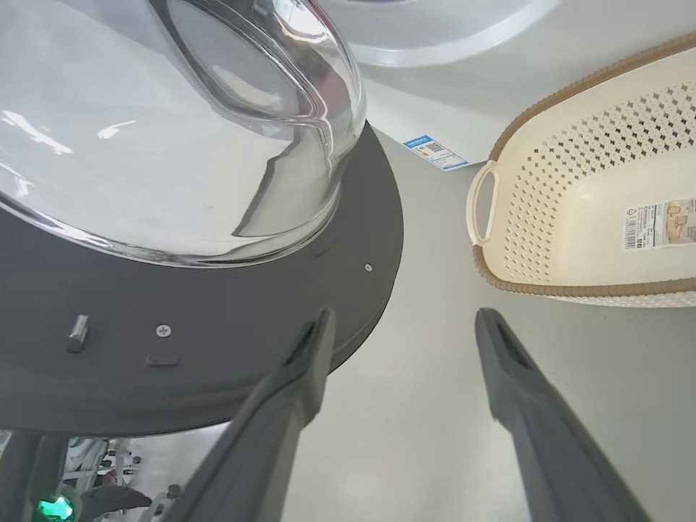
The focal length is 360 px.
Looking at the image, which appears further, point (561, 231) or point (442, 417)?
point (442, 417)

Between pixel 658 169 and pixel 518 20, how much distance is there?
239 millimetres

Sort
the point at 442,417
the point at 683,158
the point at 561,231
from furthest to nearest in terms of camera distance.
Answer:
1. the point at 442,417
2. the point at 561,231
3. the point at 683,158

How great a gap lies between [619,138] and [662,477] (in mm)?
359

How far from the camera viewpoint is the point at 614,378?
352 millimetres

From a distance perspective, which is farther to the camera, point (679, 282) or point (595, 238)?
point (595, 238)

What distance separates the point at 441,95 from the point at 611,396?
0.416 metres

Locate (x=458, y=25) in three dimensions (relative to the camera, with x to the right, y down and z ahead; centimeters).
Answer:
(11.6, -24.9, 36.0)

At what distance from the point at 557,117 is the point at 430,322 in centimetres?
37.6

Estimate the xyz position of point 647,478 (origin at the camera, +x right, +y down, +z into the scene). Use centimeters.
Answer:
(28.5, 21.0, 29.9)

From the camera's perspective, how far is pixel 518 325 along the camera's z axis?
476 mm

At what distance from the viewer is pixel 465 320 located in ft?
1.819

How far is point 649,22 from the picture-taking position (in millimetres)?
262

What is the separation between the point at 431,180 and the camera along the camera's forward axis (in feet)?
2.449

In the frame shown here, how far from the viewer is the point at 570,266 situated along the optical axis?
426 millimetres

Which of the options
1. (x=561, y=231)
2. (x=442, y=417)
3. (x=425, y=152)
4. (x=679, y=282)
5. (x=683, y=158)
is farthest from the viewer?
(x=425, y=152)

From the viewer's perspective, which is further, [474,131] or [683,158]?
[474,131]

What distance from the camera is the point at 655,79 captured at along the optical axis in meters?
0.299

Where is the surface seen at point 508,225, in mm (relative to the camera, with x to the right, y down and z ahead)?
(199, -44, 422)

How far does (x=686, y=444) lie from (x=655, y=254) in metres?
0.190

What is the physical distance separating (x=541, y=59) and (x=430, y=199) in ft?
1.306

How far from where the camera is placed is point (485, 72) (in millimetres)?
391

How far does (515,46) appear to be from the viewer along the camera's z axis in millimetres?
341
